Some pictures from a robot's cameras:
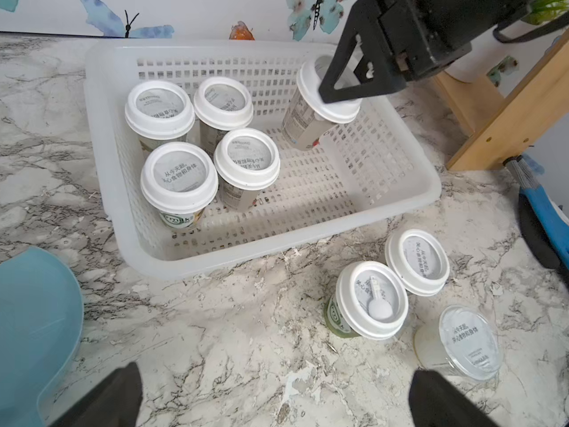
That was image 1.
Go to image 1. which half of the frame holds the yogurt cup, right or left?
Left.
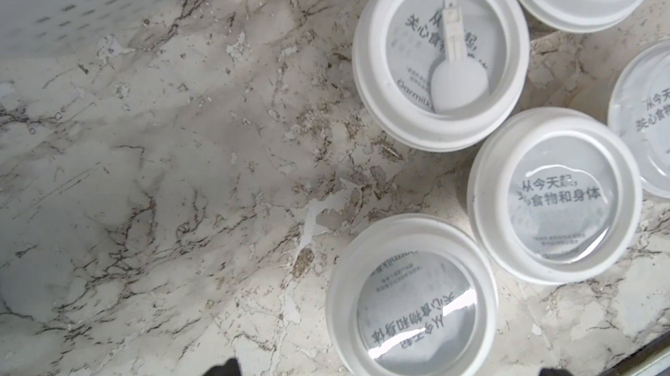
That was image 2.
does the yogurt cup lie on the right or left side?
Right.
